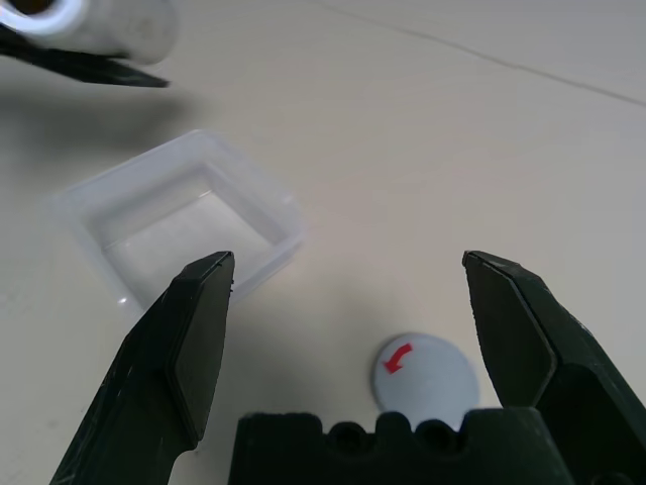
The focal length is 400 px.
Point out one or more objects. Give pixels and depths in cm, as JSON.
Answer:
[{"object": "box", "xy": [187, 216], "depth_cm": 27.9}, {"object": "grey round cap", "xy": [424, 373], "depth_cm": 18.9}]

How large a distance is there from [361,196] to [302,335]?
115 mm

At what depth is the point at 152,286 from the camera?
237mm

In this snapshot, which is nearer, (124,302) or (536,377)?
(536,377)

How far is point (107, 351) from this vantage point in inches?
8.07

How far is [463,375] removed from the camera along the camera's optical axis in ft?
0.617

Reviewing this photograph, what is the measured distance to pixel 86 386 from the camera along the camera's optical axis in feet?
0.630

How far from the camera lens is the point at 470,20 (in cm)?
49.4

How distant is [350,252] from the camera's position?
0.247 metres

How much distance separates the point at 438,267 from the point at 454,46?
1.066ft

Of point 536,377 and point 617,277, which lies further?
point 617,277

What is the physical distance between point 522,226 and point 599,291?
0.057 meters

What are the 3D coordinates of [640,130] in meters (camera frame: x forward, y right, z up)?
(0.323, 0.268, 0.092)

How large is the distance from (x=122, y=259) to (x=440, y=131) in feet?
0.857

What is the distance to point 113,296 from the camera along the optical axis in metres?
0.230

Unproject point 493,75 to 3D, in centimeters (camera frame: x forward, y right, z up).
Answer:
(39.5, 17.8, 16.9)

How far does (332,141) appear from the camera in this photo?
32.5cm

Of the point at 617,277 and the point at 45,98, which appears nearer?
the point at 617,277
